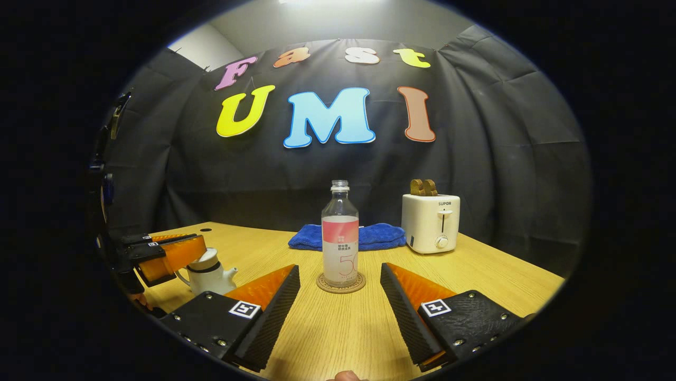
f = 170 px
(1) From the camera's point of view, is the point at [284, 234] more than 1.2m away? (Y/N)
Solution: N.
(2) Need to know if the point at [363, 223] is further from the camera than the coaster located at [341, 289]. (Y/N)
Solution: Y.
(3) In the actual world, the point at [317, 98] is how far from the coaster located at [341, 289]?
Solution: ~0.713m.
